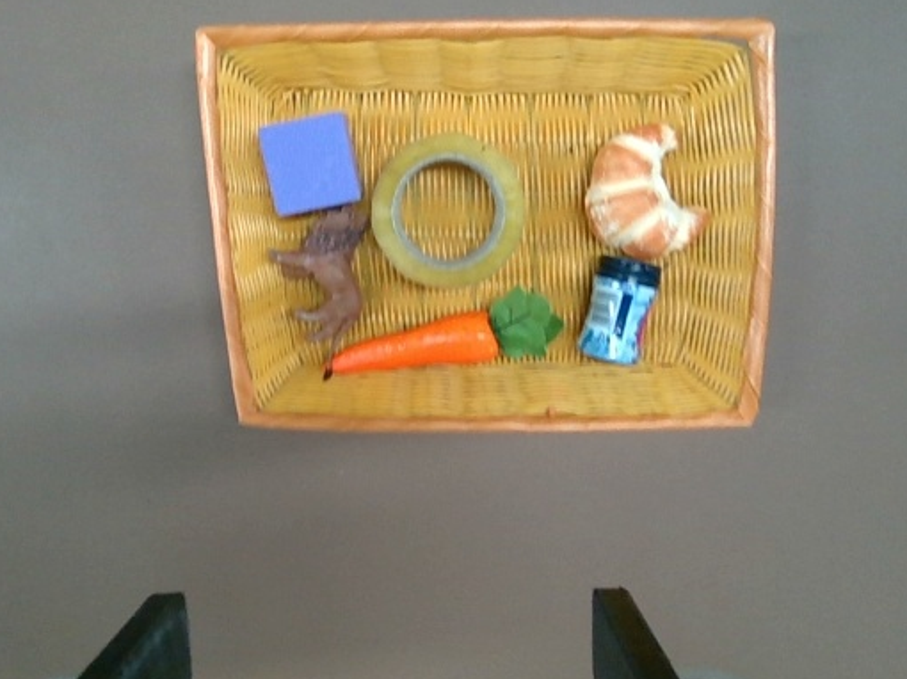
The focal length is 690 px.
### If the photo were rotated 180 degrees, which side would the purple cube at pixel (310,153) end up on, right or left?
right

### Suppose the planner flips the frame vertically. Which side, left or right, holds the purple cube at pixel (310,153)?
left

